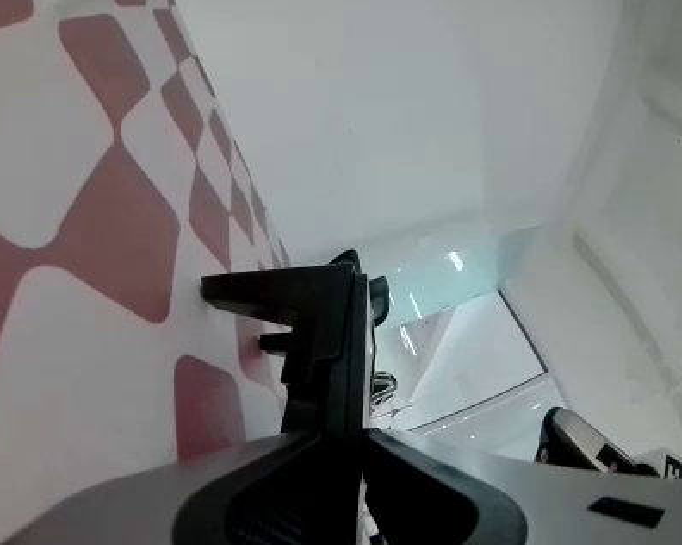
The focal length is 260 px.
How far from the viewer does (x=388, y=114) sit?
918 mm

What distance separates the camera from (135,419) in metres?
0.067

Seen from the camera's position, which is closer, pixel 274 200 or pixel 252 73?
pixel 252 73

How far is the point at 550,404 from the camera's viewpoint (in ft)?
5.044

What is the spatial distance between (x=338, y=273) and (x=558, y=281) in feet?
8.680

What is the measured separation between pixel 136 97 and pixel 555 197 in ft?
6.821

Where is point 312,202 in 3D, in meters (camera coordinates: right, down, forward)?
(-0.127, -0.315, 1.154)

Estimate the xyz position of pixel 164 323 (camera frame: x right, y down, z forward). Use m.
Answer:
(-0.081, 0.022, 0.104)

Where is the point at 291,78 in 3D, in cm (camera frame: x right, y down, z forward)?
(-15.7, -63.4, 74.9)

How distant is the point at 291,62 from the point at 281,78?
59 millimetres

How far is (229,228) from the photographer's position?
9.56 inches

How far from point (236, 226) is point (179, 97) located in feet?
0.450

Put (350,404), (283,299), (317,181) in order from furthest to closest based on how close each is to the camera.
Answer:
(317,181) → (283,299) → (350,404)

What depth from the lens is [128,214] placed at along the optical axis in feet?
0.329

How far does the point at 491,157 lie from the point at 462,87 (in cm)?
42.4

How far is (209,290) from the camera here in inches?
5.71

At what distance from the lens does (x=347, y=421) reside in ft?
0.309

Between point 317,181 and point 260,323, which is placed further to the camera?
point 317,181

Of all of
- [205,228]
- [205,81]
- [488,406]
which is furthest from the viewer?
[488,406]

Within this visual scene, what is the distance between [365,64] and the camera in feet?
2.499

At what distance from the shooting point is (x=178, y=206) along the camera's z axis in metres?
0.151

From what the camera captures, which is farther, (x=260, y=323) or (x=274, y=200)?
(x=274, y=200)

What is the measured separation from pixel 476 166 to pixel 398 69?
629 mm
